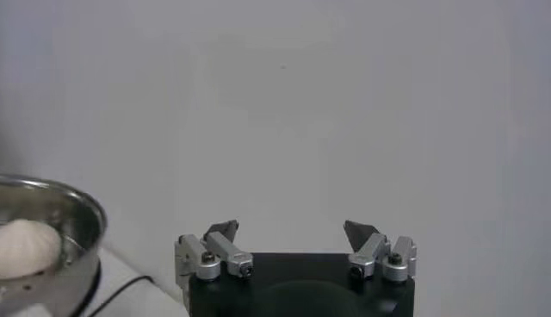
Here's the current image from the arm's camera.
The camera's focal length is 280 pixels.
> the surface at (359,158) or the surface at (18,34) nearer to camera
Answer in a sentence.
Checking the surface at (359,158) against the surface at (18,34), the one with less depth is the surface at (359,158).
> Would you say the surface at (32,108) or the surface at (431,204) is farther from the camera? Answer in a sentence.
In terms of distance to the camera, between the surface at (32,108) and the surface at (431,204) the larger belongs to the surface at (32,108).
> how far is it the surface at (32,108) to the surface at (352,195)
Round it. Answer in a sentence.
The distance from the surface at (32,108) to the surface at (352,195) is 90 cm.
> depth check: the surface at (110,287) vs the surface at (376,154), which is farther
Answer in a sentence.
From the camera's viewpoint, the farther of the surface at (110,287) and the surface at (376,154) is the surface at (110,287).
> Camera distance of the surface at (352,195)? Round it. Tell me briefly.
The scene depth at the surface at (352,195) is 37 cm.
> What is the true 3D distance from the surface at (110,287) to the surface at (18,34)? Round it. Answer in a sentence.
The surface at (110,287) and the surface at (18,34) sit about 77 cm from each other.
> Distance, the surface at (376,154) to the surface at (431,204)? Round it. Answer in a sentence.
The straight-line distance between the surface at (376,154) and the surface at (431,204) is 9 cm.
